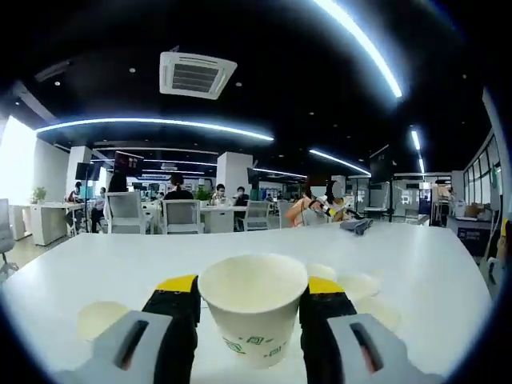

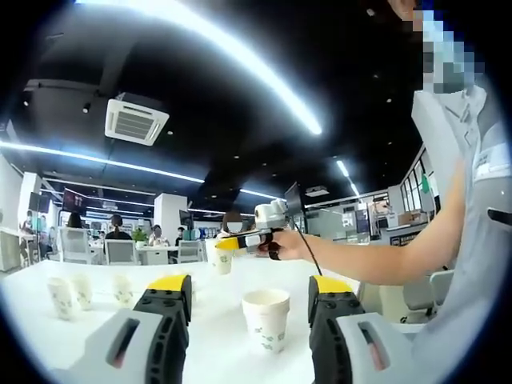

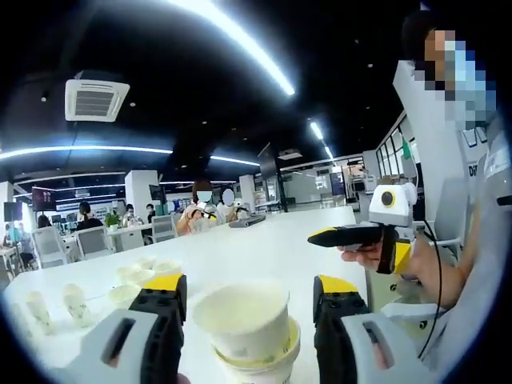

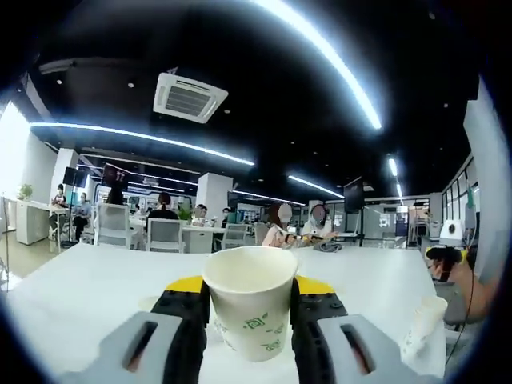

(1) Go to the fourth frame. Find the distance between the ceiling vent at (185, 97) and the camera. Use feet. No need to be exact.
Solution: 6
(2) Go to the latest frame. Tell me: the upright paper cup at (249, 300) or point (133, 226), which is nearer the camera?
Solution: upright paper cup at (249, 300)
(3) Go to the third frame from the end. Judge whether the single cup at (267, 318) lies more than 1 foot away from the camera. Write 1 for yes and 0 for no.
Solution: 0
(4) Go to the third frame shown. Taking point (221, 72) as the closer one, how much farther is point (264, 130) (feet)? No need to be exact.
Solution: 7
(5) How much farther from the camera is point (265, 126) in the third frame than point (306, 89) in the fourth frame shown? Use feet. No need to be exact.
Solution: 6
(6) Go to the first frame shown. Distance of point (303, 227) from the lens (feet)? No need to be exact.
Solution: 4
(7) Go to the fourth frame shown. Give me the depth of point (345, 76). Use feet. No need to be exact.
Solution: 4
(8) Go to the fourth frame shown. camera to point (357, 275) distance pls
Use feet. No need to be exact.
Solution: 2
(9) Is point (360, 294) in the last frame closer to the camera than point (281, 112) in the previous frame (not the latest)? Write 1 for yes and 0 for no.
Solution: 1
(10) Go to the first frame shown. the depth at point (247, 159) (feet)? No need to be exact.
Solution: 20
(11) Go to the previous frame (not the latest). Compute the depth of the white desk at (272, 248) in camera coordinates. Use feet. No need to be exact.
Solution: 2
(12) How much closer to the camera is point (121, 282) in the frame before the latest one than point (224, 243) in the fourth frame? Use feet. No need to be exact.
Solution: 9
